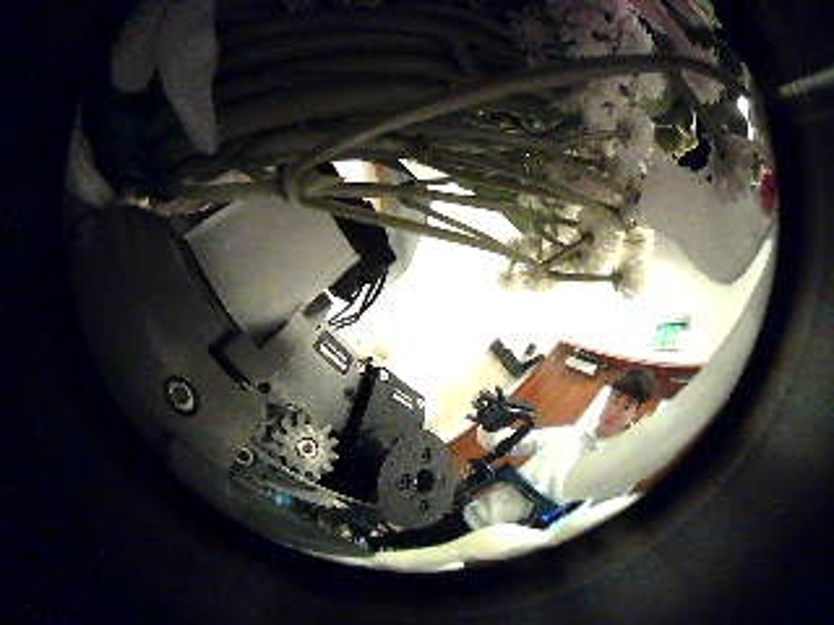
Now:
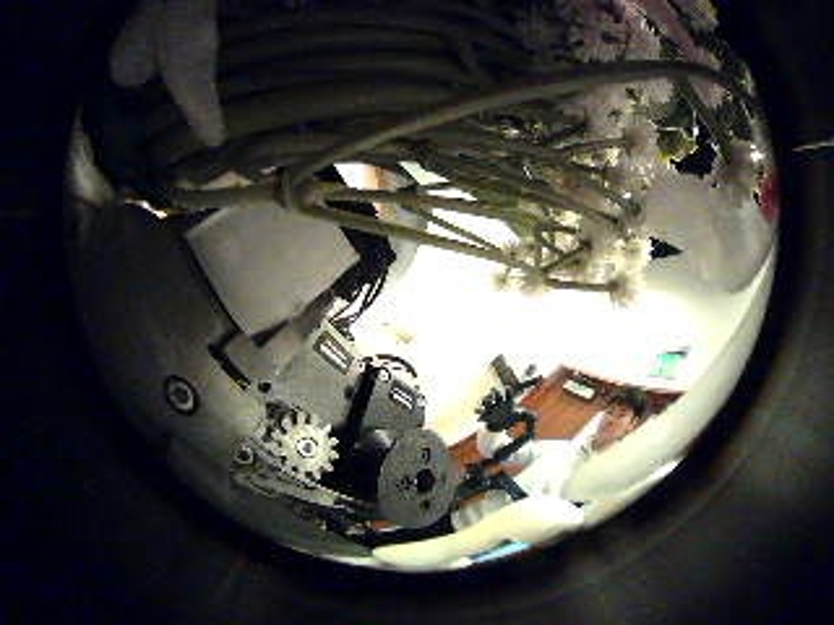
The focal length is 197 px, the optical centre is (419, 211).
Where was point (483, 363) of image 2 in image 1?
[481, 347]
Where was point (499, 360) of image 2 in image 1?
[497, 344]
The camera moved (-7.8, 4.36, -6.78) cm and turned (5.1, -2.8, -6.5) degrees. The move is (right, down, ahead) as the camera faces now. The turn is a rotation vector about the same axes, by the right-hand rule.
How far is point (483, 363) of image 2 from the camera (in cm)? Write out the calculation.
In image 1: (481, 347)
Lens distortion: too large to triangulate
Depth by eye ≈ 115.5 cm
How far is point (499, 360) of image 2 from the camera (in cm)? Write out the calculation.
In image 1: (497, 344)
Lens distortion: too large to triangulate
Depth by eye ≈ 115.9 cm
